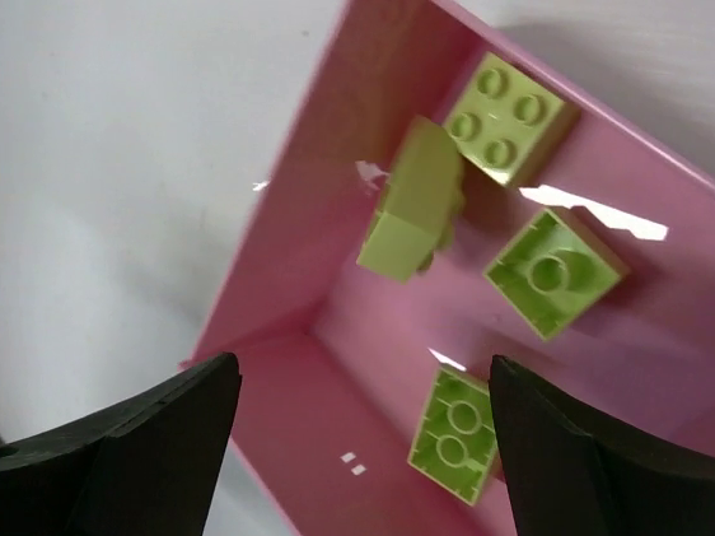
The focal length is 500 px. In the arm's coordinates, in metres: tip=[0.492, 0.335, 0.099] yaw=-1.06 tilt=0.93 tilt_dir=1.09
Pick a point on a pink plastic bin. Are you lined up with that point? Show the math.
Pink plastic bin: pixel (673, 353)
Going straight down, the gripper lands at: (468, 331)
Error right in the picture ≈ 0.074 m
Error up in the picture ≈ 0.001 m
Picture right, in the arm's axes = (cos(yaw), sin(yaw)) = (cos(-1.06), sin(-1.06)) = (0.489, -0.872)
Picture up, in the arm's axes = (-sin(yaw), cos(yaw)) = (0.872, 0.489)
Move = error right * picture right + error up * picture up = 0.074 * (0.489, -0.872) + 0.001 * (0.872, 0.489) = (0.037, -0.064) m
Goal = tip + move = (0.492, 0.335) + (0.037, -0.064) = (0.529, 0.271) m
Length of the move = sqrt(0.037^2 + (-0.064)^2) = 0.074 m
Lined up (within 0.02 m)? 0.074 >= 0.02, so no
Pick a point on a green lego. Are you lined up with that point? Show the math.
Green lego: pixel (506, 121)
Going straight down, the gripper lands at: (468, 331)
Error right in the picture ≈ 0.026 m
Error up in the picture ≈ 0.075 m
Picture right, in the arm's axes = (cos(yaw), sin(yaw)) = (cos(-1.06), sin(-1.06)) = (0.489, -0.872)
Picture up, in the arm's axes = (-sin(yaw), cos(yaw)) = (0.872, 0.489)
Move = error right * picture right + error up * picture up = 0.026 * (0.489, -0.872) + 0.075 * (0.872, 0.489) = (0.078, 0.014) m
Goal = tip + move = (0.492, 0.335) + (0.078, 0.014) = (0.570, 0.349) m
Length of the move = sqrt(0.078^2 + 0.014^2) = 0.079 m
Lined up (within 0.02 m)? 0.079 >= 0.02, so no
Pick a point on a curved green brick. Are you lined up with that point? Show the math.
Curved green brick: pixel (555, 270)
Going straight down, the gripper lands at: (468, 331)
Error right in the picture ≈ 0.041 m
Error up in the picture ≈ 0.028 m
Picture right, in the arm's axes = (cos(yaw), sin(yaw)) = (cos(-1.06), sin(-1.06)) = (0.489, -0.872)
Picture up, in the arm's axes = (-sin(yaw), cos(yaw)) = (0.872, 0.489)
Move = error right * picture right + error up * picture up = 0.041 * (0.489, -0.872) + 0.028 * (0.872, 0.489) = (0.044, -0.022) m
Goal = tip + move = (0.492, 0.335) + (0.044, -0.022) = (0.536, 0.313) m
Length of the move = sqrt(0.044^2 + (-0.022)^2) = 0.049 m
Lined up (within 0.02 m)? 0.049 >= 0.02, so no
